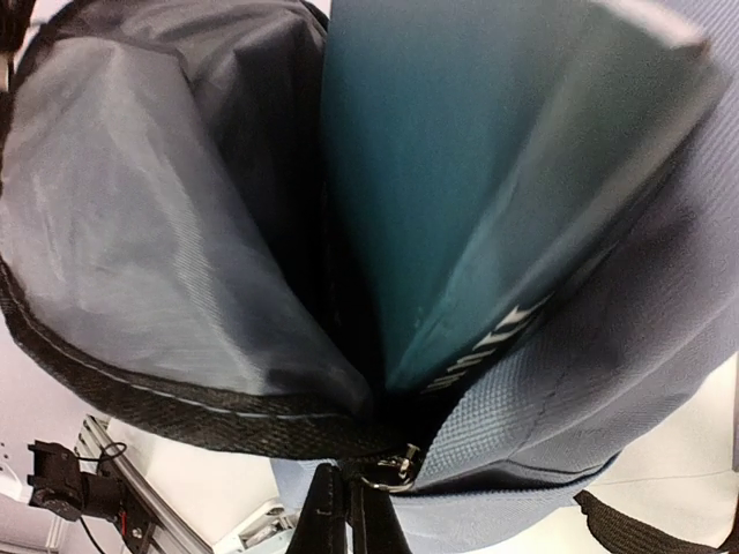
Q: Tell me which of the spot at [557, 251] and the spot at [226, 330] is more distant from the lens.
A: the spot at [226, 330]
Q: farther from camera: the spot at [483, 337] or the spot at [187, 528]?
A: the spot at [187, 528]
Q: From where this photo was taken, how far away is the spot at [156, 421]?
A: 7.6 cm
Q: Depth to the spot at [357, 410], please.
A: 8.4 cm
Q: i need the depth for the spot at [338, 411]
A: 8.1 cm
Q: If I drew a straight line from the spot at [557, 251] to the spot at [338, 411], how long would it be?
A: 5.4 cm
